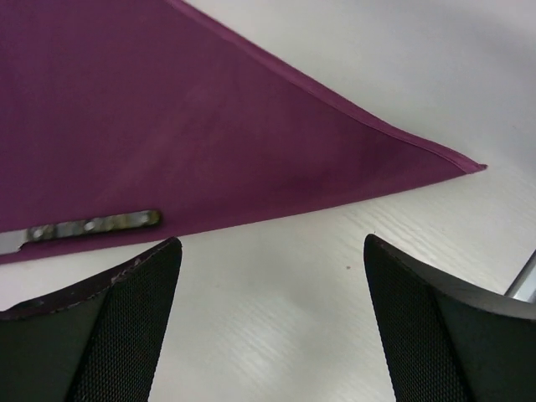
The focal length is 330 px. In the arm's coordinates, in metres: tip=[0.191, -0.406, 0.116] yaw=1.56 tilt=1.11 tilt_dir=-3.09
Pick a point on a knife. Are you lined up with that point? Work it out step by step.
Knife: at (12, 240)
Where the gripper would land if it went straight down: (286, 257)
Error right in the picture ≈ -0.230 m
Error up in the picture ≈ 0.017 m
Picture right, in the arm's axes = (cos(yaw), sin(yaw)) = (cos(1.56), sin(1.56)) = (0.011, 1.000)
Picture up, in the arm's axes = (-sin(yaw), cos(yaw)) = (-1.000, 0.011)
Move = error right × picture right + error up × picture up = -0.230 × (0.011, 1.000) + 0.017 × (-1.000, 0.011) = (-0.020, -0.230) m
New position = tip + move = (0.191, -0.406) + (-0.020, -0.230) = (0.171, -0.636) m
Length of the move = √((-0.020)² + (-0.230)²) = 0.231 m
Lined up (within 0.02 m)? 0.231 ≥ 0.02, so no
